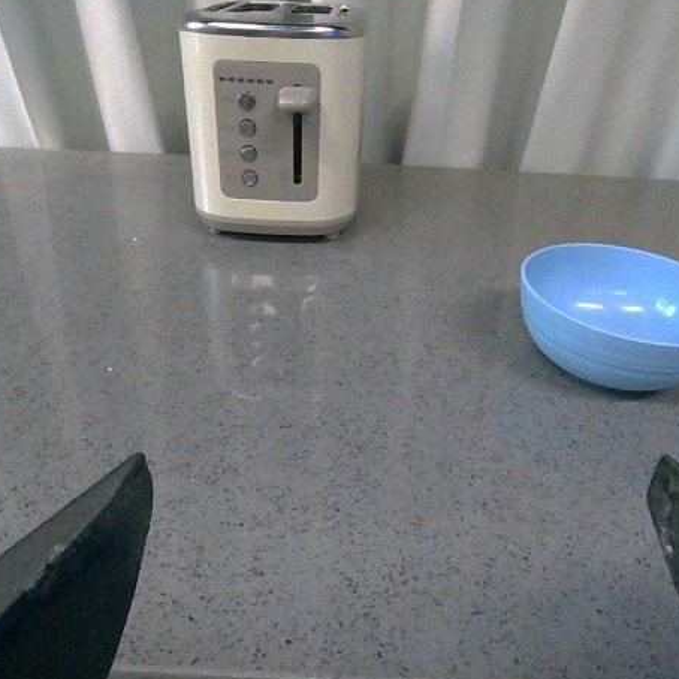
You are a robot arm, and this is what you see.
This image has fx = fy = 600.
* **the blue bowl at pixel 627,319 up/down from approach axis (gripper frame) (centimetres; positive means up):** -12.2
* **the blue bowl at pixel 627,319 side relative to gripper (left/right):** right
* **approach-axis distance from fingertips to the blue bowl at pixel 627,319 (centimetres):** 29.9
